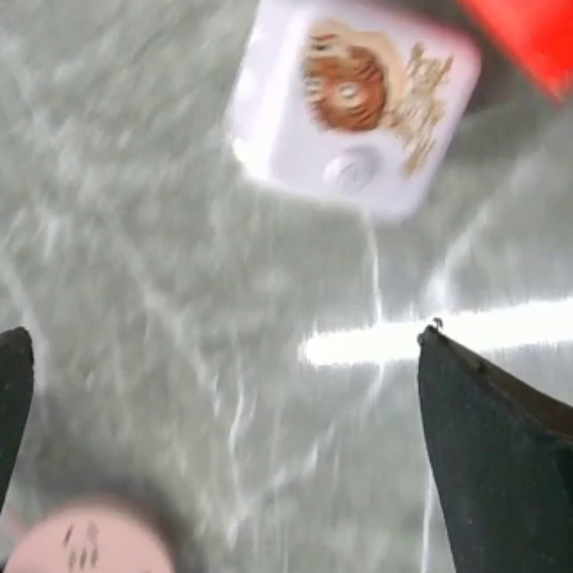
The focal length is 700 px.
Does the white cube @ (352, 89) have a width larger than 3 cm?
Yes
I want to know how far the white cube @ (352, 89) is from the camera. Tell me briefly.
The depth of the white cube @ (352, 89) is 0.192 m.
